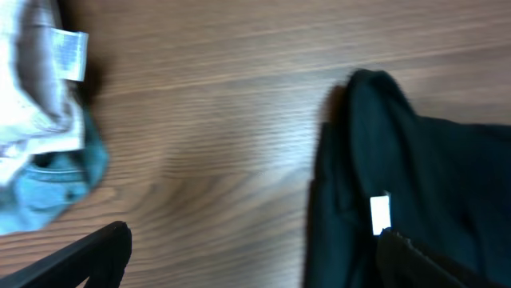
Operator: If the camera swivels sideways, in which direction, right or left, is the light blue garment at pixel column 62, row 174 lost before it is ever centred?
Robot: right
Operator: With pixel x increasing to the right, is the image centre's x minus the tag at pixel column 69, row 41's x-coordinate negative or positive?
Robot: positive
